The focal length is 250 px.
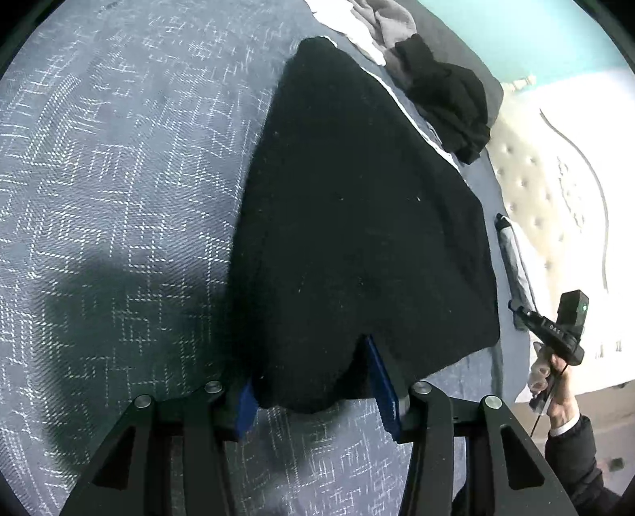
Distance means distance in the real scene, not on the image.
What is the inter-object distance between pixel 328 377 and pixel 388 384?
0.04 metres

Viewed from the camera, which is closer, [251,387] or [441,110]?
[251,387]

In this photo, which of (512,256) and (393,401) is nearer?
(393,401)

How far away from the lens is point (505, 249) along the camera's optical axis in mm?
637

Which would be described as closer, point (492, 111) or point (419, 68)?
point (419, 68)

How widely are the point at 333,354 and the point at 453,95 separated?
0.49m

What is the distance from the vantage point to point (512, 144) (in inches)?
33.90

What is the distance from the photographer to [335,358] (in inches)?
4.40

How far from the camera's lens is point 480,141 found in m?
0.49

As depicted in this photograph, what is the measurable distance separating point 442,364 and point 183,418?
0.21 metres

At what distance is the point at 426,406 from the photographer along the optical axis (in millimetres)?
64

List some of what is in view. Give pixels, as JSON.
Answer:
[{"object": "tufted headboard", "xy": [531, 191]}, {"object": "blue-grey patterned bedspread", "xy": [114, 178]}, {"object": "black garment", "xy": [357, 218]}]

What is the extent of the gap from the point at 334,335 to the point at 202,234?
0.253ft

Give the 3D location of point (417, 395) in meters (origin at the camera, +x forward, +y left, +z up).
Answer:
(0.070, -0.034, -0.047)

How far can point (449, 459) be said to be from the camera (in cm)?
4.0

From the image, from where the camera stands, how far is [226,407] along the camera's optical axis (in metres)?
0.07

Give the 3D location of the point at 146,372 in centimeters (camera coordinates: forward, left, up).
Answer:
(7.2, 6.7, -4.4)

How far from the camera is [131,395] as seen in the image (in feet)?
0.21
